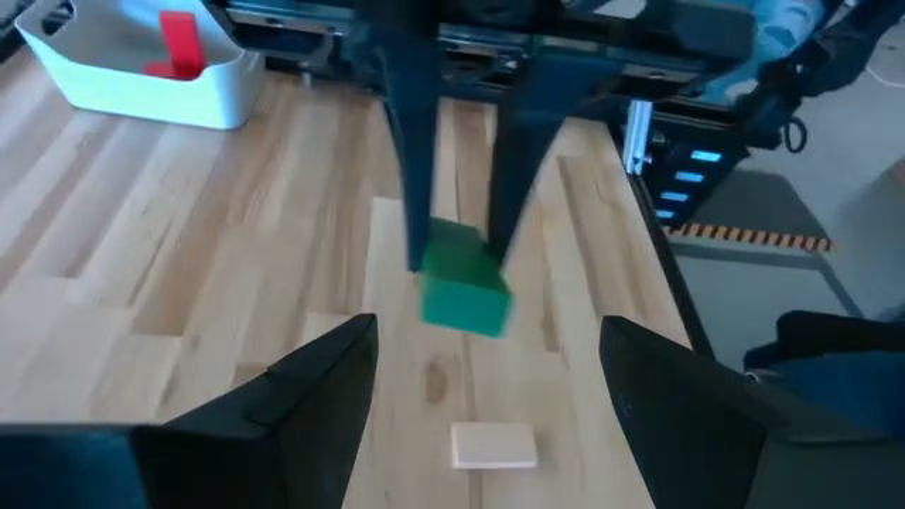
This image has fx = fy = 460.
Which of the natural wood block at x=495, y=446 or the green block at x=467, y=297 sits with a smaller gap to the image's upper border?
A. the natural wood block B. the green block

B.

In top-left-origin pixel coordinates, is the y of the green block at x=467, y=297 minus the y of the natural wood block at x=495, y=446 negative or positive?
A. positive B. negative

B.

